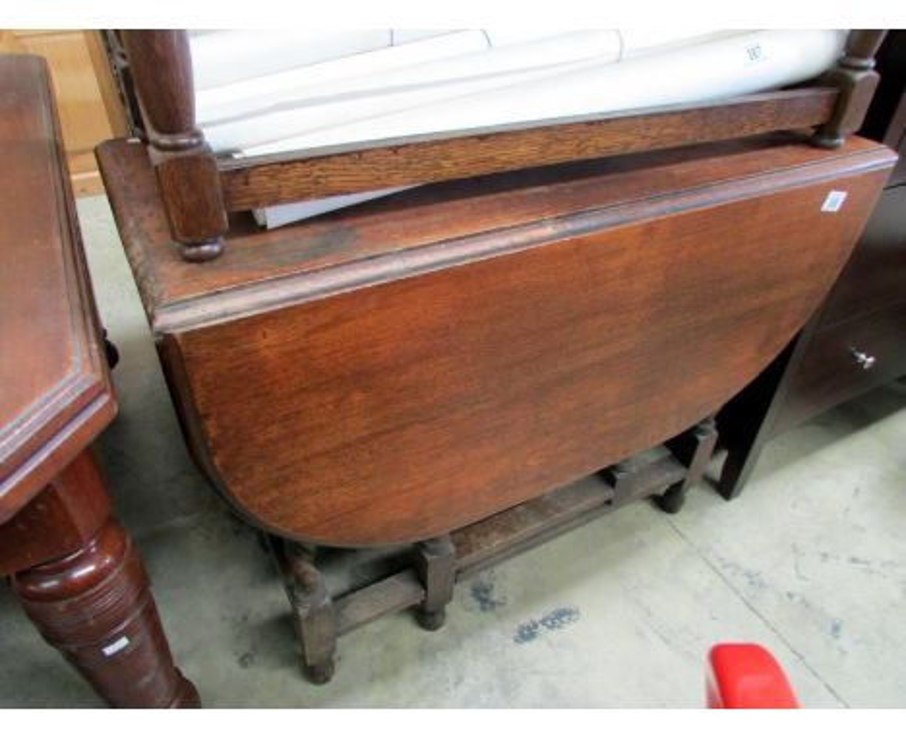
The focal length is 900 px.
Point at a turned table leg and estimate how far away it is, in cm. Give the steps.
Position in the image: (107, 622)
Opposite edges: (60, 560), (169, 708)
Apparent size = sqrt((169 - 60)^2 + (708 - 560)^2) = 184 px
Real size: about 23.0 cm
Distance = focal length * real size / apparent size = 900 * 23.0 / 184 = 112.5 cm
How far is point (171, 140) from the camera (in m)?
0.943
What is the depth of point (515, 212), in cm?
117.7
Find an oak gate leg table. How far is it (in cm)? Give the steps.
Position in the image: (477, 316)
Opposite edges: (169, 380), (860, 229)
Apparent size = sqrt((860 - 169)^2 + (380 - 229)^2) = 707 px
Real size: about 97.3 cm
Distance = focal length * real size / apparent size = 900 * 97.3 / 707 = 123.9 cm
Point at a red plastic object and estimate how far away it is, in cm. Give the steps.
Position in the image: (748, 678)
Opposite edges: (711, 667), (798, 702)
Apparent size = sqrt((798 - 711)^2 + (702 - 667)^2) = 94 px
Real size: about 7.8 cm
Distance = focal length * real size / apparent size = 900 * 7.8 / 94 = 74.7 cm
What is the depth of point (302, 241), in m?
1.095
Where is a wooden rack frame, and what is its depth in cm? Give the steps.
Position in the image: (436, 154)
Opposite edges: (151, 159), (866, 107)
Apparent size = sqrt((866 - 151)^2 + (159 - 107)^2) = 717 px
Real size: about 84.7 cm
Distance = focal length * real size / apparent size = 900 * 84.7 / 717 = 106.3 cm
